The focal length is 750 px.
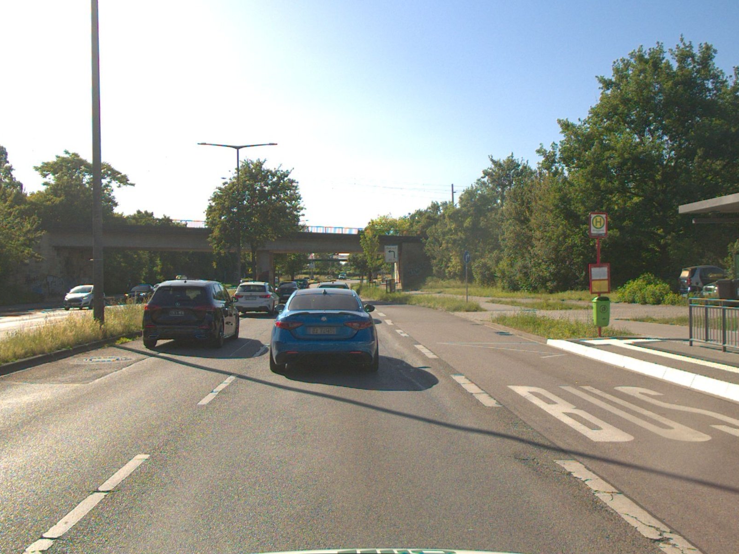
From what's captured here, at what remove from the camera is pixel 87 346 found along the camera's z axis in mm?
16514

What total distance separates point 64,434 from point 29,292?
5768cm

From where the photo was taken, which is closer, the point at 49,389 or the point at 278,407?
the point at 278,407

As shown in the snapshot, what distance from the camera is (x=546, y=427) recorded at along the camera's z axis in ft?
26.9

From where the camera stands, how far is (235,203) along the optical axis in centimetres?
5913

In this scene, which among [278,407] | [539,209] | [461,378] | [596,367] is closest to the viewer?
[278,407]

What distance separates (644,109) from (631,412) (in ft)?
113

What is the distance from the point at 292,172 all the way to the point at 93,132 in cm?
4454

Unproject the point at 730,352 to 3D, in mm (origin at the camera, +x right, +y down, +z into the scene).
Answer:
(6923, 1389, 14421)

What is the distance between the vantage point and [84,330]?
1762 cm

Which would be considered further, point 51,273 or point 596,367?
point 51,273

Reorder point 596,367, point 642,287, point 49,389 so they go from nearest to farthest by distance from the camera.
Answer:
point 49,389 < point 596,367 < point 642,287

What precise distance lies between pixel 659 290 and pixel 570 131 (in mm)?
12287

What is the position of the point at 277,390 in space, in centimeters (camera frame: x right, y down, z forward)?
(-135, 159, 1097)

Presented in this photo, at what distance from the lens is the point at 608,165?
40397mm

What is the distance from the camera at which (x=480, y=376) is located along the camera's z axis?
12.8 m

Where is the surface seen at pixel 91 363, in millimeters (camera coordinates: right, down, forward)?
(-5300, 1569, 14118)

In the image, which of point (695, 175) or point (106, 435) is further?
point (695, 175)

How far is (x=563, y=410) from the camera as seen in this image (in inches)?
367

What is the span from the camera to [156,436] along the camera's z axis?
24.3 feet

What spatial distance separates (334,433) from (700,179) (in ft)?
113

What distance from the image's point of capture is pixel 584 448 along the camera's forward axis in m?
7.27

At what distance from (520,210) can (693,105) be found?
14898 mm
